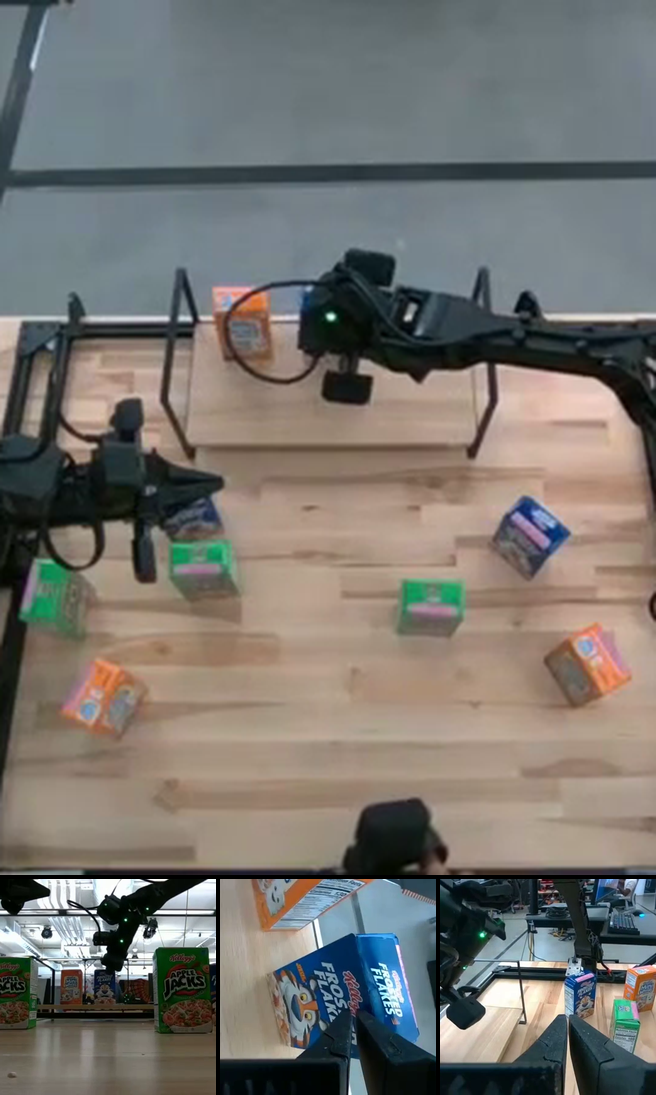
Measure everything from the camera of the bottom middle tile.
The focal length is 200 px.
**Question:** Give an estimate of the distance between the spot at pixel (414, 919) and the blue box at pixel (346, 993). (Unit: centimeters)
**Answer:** 231.9 centimetres.

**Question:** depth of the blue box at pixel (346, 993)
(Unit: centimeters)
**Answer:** 11.5 centimetres.

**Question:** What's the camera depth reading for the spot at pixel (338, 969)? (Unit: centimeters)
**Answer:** 11.7 centimetres.

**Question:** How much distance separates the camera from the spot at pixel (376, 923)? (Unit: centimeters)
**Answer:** 168.3 centimetres.

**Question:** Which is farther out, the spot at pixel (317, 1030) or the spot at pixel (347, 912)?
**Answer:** The spot at pixel (347, 912).

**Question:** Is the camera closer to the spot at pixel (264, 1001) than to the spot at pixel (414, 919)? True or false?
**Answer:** True.

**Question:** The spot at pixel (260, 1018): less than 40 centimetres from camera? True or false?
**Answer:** True.

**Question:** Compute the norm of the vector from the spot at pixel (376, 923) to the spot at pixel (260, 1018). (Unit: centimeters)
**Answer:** 167.6 centimetres.

